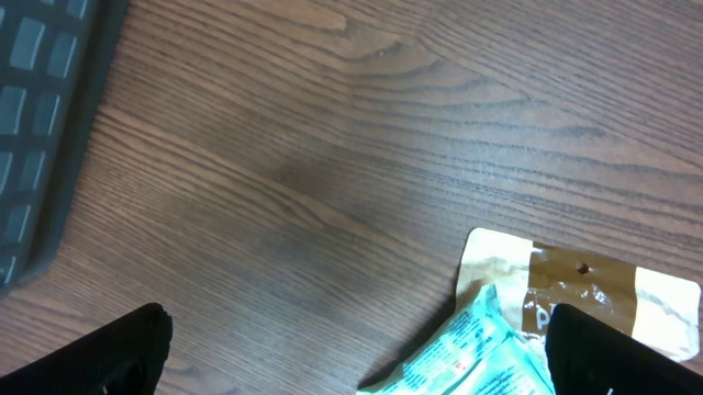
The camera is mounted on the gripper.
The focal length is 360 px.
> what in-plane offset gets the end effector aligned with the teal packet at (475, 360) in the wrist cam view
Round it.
right 8 cm, down 12 cm
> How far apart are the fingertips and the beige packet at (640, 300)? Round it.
approx. 24 cm
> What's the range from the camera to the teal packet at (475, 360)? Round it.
approx. 22 cm
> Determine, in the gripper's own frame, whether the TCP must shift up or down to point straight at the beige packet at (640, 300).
down
